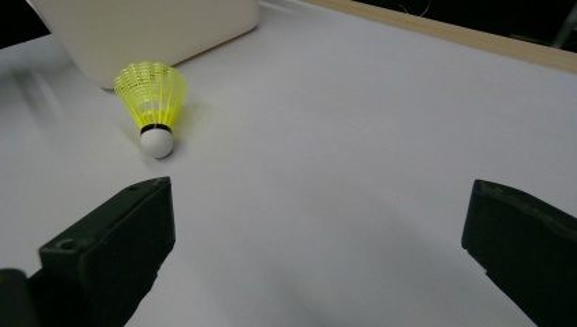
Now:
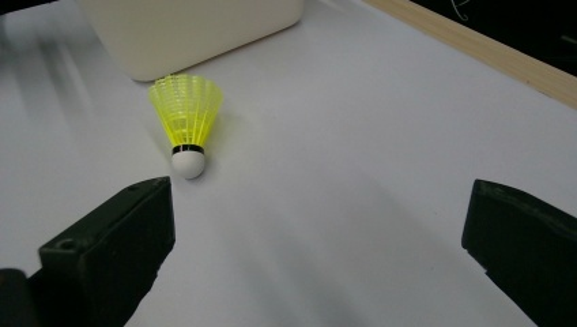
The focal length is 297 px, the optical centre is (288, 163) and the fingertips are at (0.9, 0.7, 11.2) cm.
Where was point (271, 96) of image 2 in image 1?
[236, 85]
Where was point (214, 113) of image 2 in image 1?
[179, 99]
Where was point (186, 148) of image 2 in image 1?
[152, 127]
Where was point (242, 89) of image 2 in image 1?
[208, 83]
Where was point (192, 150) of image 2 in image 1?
[159, 128]
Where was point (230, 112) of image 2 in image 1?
[197, 102]
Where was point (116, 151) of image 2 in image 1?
[88, 148]
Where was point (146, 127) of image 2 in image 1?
[117, 124]
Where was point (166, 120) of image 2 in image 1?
[133, 106]
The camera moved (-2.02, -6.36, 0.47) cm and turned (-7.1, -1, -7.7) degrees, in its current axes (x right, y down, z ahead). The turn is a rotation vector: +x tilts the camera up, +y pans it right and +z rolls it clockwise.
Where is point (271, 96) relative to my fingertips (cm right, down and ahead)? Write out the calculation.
In image 1: (236, 85)
Lens distortion: small
Corrected for the turn = (236, 85) rotated by (7.1, 1, 7.7) degrees = (253, 38)
Parallax in y = 38 - 96 = -58 px
Pixels from centre = 38 - 163 = -125 px
Depth = (focal length * move down - pixels from centre * move ahead) / parallax = (297 * (-6.36) - (-125) * 0.47) / (-58) = (-1888.92 - (-58.75)) / (-58) = -1830.17 / (-58) = 31.6 cm
Right of the camera = (x - centre x) * depth / focal length = (271 - 288) * 31.6 / 297 = -1.8 cm
Down from the camera = (y - centre y) * depth / focal length = (96 - 163) * 31.6 / 297 = -7.1 cm
From the fingertips = (right, down, depth) - fingertips = (-1.8, -7.1, 31.6) - (0.9, 0.7, 11.2) = (-2.7, -7.8, 20.4) cm
Between the fingers? no
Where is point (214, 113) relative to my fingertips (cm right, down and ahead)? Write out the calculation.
In image 1: (179, 99)
Lens distortion: small
Corrected for the turn = (179, 99) rotated by (7.1, 1, 7.7) degrees = (193, 45)
Parallax in y = 45 - 113 = -68 px
Pixels from centre = 45 - 163 = -118 px
Depth = (focal length * move down - pixels from centre * move ahead) / parallax = (297 * (-6.36) - (-118) * 0.47) / (-68) = (-1888.92 - (-55.46)) / (-68) = -1833.46 / (-68) = 27.0 cm
Right of the camera = (x - centre x) * depth / focal length = (214 - 288) * 27.0 / 297 = -6.7 cm
Down from the camera = (y - centre y) * depth / focal length = (113 - 163) * 27.0 / 297 = -4.5 cm
From the fingertips = (right, down, depth) - fingertips = (-6.7, -4.5, 27.0) - (0.9, 0.7, 11.2) = (-7.6, -5.2, 15.8) cm
Between the fingers? no
